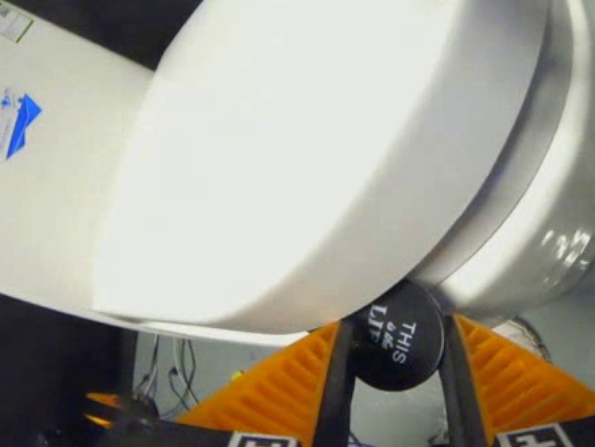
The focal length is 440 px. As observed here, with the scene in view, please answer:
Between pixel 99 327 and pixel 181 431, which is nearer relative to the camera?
pixel 181 431

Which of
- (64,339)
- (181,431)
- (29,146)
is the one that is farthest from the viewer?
(64,339)

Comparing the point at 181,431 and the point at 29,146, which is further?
the point at 29,146

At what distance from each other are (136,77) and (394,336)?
0.47 meters

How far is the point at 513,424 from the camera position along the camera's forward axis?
7.7 centimetres

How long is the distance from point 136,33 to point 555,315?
85.0cm

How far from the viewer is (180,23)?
0.72 m

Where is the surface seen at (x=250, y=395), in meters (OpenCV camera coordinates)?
(-0.013, 0.048, 0.101)

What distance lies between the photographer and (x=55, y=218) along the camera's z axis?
41.1 cm

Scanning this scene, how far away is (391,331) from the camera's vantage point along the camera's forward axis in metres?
0.13

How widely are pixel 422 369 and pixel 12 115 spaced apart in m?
0.47

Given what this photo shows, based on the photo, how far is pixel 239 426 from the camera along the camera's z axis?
8.8 cm

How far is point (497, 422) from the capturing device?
80mm

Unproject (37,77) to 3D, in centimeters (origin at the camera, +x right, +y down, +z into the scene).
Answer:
(-30.2, -16.1, 41.0)

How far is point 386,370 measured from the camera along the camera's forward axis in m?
0.13

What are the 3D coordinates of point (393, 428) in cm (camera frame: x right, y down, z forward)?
(10.3, 31.0, 50.8)

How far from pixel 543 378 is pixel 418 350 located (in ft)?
0.14

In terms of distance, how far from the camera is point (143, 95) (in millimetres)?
484

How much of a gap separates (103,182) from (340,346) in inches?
15.84

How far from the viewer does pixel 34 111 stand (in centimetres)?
40.5

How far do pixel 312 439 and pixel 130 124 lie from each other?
0.47m

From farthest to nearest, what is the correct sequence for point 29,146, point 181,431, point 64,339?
point 64,339 → point 29,146 → point 181,431
